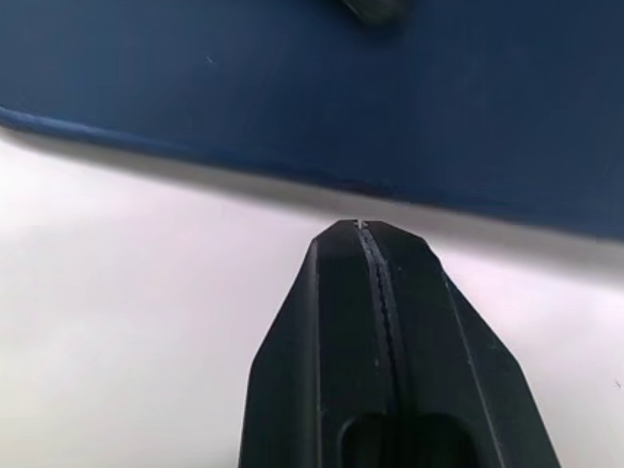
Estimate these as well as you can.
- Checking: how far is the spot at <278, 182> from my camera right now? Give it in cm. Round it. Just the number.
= 11
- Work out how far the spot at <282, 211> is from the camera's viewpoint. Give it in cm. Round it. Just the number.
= 11
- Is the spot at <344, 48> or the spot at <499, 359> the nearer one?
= spot at <499, 359>
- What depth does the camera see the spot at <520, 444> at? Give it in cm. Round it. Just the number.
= 6
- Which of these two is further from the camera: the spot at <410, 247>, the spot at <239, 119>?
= spot at <239, 119>
